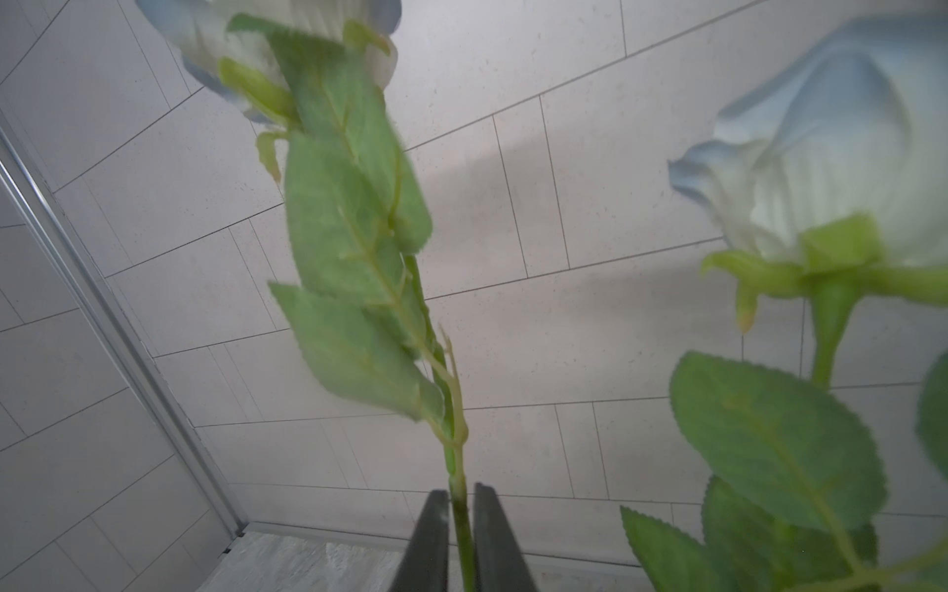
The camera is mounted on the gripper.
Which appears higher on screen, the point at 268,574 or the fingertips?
The fingertips.
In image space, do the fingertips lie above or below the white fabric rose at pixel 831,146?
Below.
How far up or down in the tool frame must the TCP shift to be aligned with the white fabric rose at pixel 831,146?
Up 0.085 metres.
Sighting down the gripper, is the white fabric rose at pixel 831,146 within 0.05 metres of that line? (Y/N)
N.
